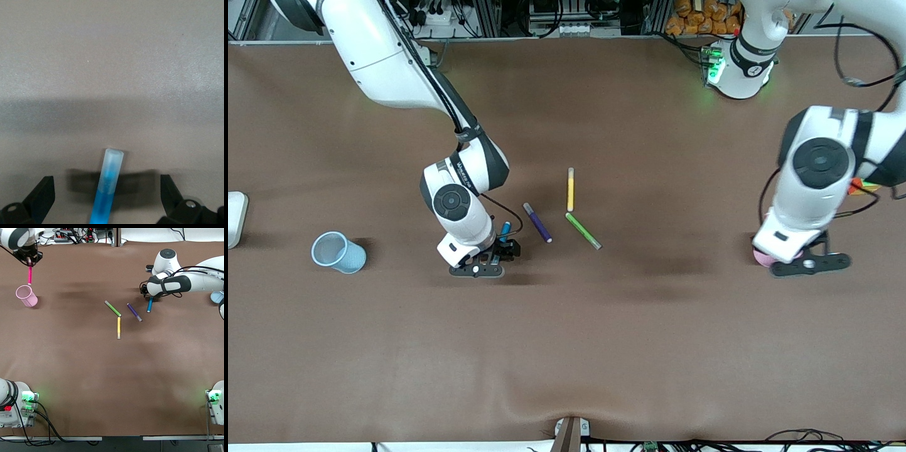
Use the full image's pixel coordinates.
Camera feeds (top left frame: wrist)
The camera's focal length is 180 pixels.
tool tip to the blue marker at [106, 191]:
0.016 metres
